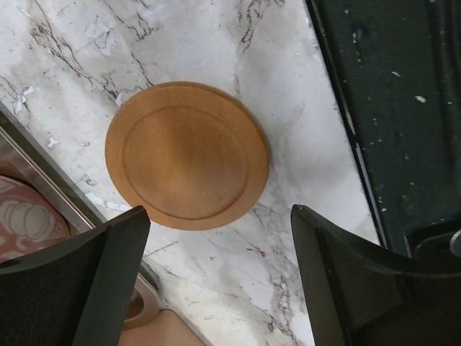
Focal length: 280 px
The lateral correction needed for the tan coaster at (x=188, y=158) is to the left.
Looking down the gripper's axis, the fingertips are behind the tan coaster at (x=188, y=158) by 0.024 metres.
